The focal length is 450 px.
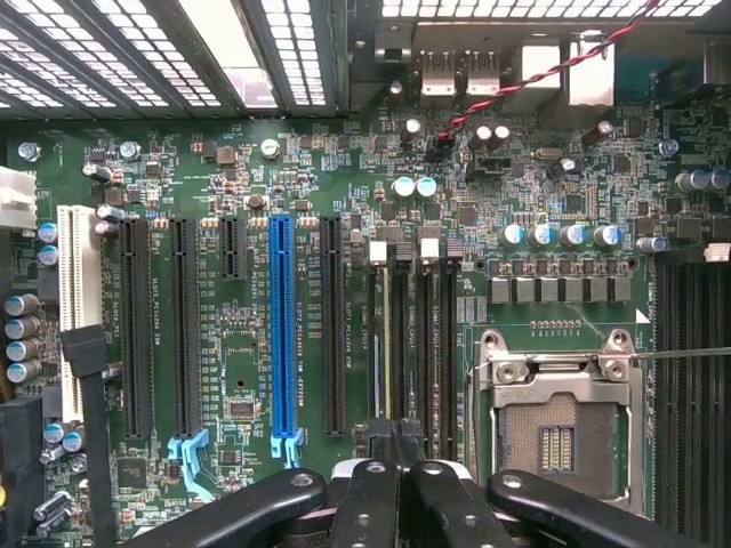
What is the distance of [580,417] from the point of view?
190mm

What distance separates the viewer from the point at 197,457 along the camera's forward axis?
0.181 metres

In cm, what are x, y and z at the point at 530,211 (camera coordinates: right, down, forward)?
(7.1, -2.9, 19.1)

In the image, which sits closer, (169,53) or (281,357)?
(169,53)

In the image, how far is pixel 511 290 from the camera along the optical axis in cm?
19.0

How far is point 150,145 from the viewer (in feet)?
0.615

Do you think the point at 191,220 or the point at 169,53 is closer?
the point at 169,53

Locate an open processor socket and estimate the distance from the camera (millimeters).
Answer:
[560,424], 191 millimeters

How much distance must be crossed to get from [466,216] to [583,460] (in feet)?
0.381

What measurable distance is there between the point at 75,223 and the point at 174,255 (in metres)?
0.038

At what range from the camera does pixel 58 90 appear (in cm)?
15.8

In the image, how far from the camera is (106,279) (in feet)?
0.615

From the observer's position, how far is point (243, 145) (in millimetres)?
188

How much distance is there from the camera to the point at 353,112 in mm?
189

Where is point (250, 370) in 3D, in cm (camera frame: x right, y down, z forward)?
(-4.8, 3.8, 19.0)

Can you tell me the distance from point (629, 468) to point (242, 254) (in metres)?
0.188

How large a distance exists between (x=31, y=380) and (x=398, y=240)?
0.165 metres

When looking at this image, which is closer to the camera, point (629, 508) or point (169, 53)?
point (169, 53)
